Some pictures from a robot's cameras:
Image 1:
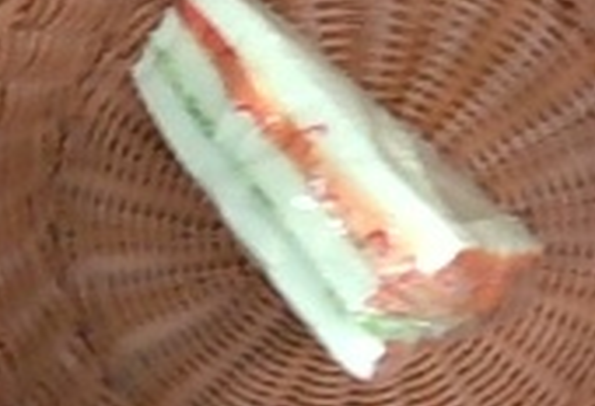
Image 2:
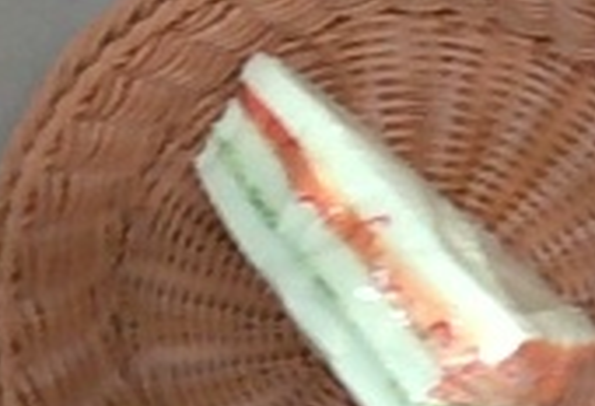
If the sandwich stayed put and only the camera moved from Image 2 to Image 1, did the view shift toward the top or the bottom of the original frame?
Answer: the bottom
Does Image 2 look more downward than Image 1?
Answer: no
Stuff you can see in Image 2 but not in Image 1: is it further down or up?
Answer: up
